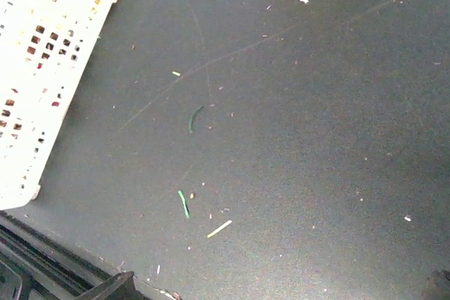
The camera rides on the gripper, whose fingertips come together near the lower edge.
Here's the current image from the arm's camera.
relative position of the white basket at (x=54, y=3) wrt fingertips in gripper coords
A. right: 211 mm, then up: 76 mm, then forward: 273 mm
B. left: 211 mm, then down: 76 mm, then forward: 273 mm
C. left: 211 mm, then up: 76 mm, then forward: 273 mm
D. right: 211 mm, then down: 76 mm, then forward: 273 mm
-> C.
